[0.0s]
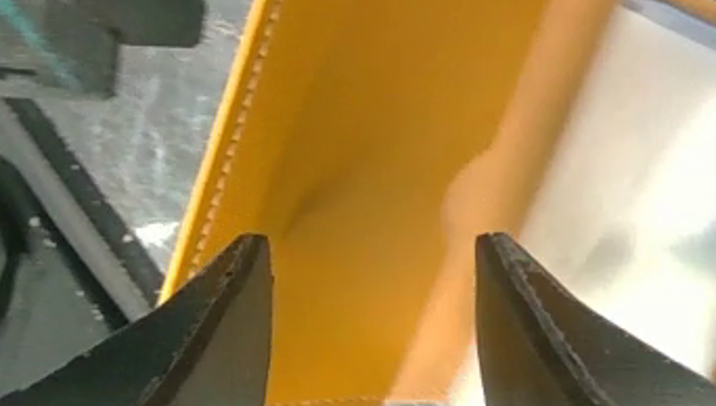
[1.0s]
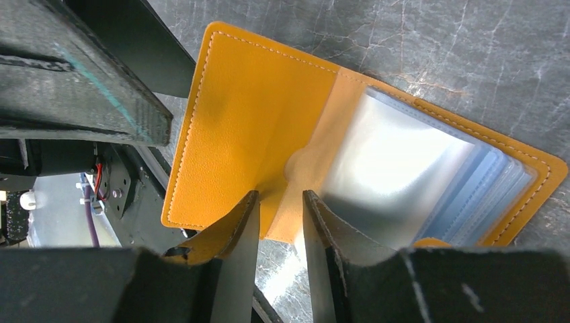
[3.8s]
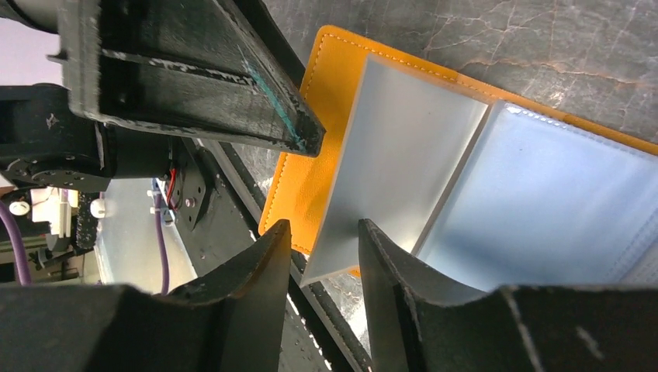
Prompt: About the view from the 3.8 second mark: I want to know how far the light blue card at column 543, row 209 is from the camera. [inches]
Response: 4.9 in

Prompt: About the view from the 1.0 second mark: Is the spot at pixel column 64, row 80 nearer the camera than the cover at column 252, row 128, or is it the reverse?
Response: The spot at pixel column 64, row 80

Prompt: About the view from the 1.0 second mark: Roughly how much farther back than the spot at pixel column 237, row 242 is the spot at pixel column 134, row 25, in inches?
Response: 2.7 in

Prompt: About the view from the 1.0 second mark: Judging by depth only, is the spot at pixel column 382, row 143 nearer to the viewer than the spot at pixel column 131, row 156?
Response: Yes

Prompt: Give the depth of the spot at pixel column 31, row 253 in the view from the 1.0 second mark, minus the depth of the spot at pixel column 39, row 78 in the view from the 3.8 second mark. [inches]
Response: -19.1 in

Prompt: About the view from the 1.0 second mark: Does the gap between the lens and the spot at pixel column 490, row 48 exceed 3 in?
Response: Yes

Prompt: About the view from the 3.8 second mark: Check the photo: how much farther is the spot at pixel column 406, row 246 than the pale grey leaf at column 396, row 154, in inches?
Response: 1.1 in

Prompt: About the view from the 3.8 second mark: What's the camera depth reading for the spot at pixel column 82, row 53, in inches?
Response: 4.2 in

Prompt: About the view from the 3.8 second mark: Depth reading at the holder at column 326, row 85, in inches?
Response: 5.9 in

